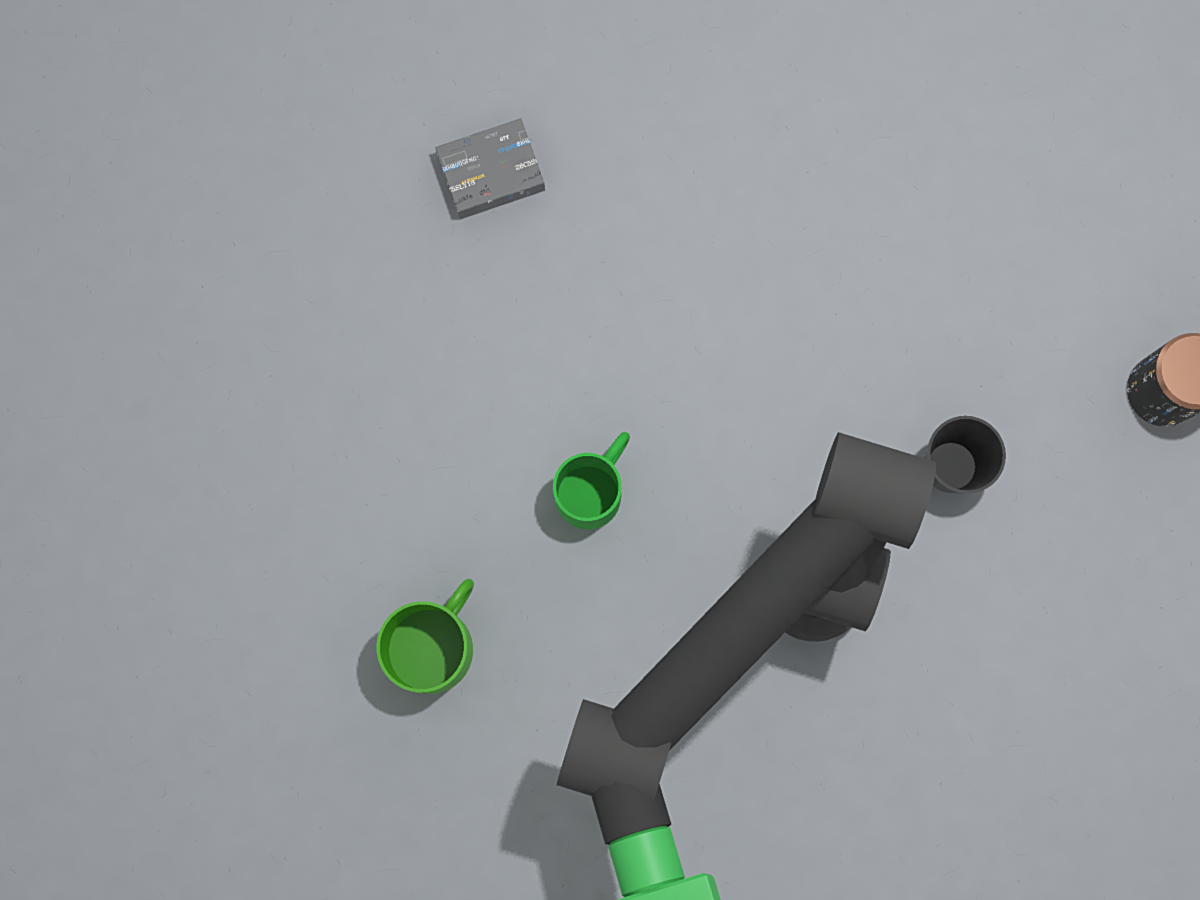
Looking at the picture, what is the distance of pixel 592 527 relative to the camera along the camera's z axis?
6.048 feet

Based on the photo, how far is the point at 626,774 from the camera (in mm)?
1593

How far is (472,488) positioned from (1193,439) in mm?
724

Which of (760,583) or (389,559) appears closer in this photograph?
(760,583)

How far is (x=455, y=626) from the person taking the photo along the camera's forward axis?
1842 millimetres

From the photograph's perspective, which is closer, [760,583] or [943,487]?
[760,583]

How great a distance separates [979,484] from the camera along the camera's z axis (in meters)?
1.81

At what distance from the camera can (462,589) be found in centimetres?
178.3

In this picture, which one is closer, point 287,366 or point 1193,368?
point 1193,368

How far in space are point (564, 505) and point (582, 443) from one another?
0.07m

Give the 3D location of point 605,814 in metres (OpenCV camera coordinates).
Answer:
(0.005, 0.312, 1.599)

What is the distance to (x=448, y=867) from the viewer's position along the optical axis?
181.1 centimetres

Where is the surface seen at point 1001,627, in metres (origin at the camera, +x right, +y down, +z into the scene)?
(0.396, 0.175, 1.844)

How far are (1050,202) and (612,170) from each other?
0.45 metres

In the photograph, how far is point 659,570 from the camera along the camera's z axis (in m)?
1.85

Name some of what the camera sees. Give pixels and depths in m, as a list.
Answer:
- box (490, 168): 1.887 m
- mug (590, 487): 1.863 m

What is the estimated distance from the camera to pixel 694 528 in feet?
6.10

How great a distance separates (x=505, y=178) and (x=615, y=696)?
1.739ft
